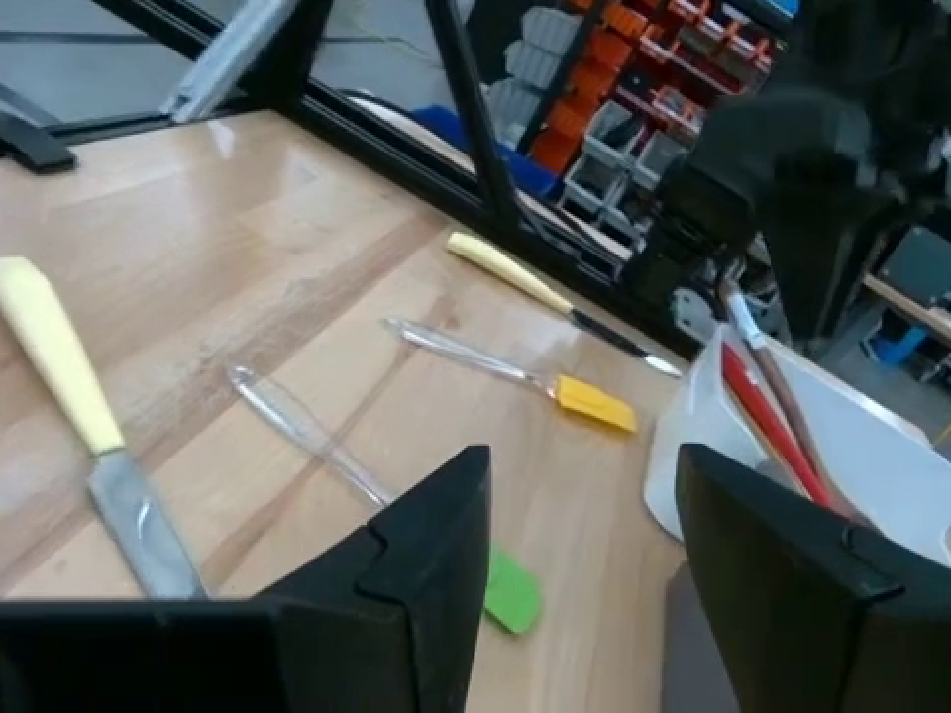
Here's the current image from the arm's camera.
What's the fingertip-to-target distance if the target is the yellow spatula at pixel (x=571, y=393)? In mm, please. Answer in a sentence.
Right now, the yellow spatula at pixel (x=571, y=393) is 304 millimeters from the gripper tips.
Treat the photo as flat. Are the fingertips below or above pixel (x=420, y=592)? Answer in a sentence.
The fingertips appear above pixel (x=420, y=592) in the photo.
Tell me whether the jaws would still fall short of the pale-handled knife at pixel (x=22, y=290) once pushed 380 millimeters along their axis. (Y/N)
N
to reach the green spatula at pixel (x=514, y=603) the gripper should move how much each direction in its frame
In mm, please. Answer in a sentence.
Using the gripper's own axes, the move from the fingertips to the green spatula at pixel (x=514, y=603) is 13 millimeters left, 134 millimeters down and 120 millimeters forward.
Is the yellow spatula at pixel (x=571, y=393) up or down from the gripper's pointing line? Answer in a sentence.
In the end effector's frame, pointing straight at the yellow spatula at pixel (x=571, y=393) requires the gripper to move down.
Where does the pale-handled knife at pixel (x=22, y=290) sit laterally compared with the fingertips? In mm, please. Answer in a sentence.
Seen from the wrist camera, the pale-handled knife at pixel (x=22, y=290) is offset from the fingertips by 212 millimeters left.
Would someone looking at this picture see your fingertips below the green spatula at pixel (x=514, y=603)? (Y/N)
N.
